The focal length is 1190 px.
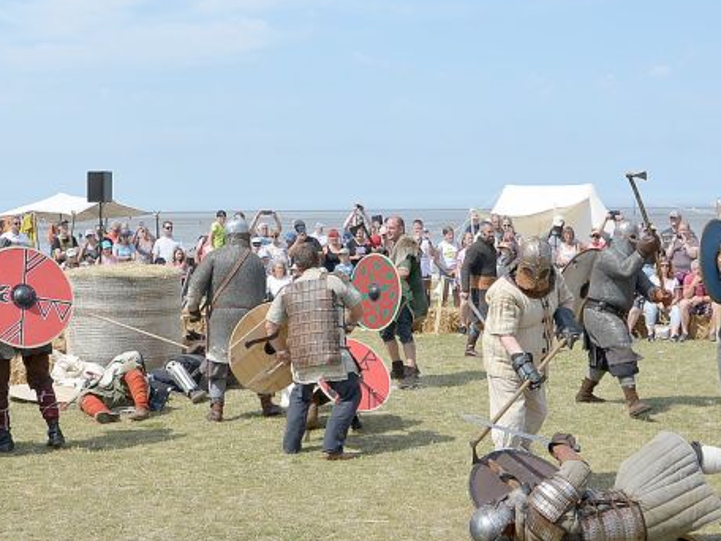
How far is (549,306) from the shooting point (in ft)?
25.1

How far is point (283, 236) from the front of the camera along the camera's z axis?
21716mm

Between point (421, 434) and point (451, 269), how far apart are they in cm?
1125

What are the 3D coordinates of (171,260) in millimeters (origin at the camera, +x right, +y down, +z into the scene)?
(-3145, -169, 19725)

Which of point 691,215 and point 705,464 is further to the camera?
point 691,215

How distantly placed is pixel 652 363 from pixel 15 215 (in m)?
12.2

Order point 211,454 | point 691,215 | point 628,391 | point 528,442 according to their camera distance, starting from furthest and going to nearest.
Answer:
point 691,215 → point 628,391 → point 211,454 → point 528,442

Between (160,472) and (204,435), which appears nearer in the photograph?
(160,472)

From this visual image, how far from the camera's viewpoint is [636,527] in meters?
5.64

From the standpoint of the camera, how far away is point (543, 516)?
5458 millimetres

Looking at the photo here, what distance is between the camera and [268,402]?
1048 centimetres

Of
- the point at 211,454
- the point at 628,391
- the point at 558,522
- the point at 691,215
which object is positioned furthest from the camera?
the point at 691,215

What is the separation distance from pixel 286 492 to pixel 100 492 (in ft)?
3.94

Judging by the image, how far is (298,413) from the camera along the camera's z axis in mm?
8658

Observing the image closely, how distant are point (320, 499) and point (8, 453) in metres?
2.89

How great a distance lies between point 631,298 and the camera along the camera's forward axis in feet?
35.3

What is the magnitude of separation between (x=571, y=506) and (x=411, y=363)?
7124mm

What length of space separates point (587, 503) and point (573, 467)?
0.33 meters

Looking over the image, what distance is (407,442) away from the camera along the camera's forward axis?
363 inches

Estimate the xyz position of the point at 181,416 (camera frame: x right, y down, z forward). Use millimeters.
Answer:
(-1618, 1319, 10645)

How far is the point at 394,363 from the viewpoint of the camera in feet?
41.8

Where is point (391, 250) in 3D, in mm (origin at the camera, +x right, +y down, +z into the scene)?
(344, -220, 13493)

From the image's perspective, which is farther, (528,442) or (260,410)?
(260,410)
